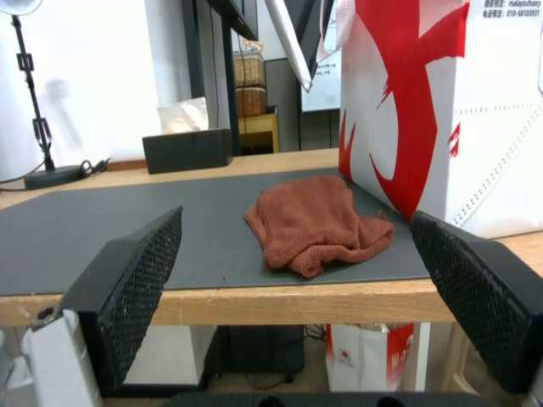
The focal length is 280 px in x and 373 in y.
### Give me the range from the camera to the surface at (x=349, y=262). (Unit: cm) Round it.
The depth is 25 cm.

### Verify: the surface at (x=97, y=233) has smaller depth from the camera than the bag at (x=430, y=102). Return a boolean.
false

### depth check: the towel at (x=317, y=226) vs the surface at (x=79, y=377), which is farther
The towel at (x=317, y=226) is farther.

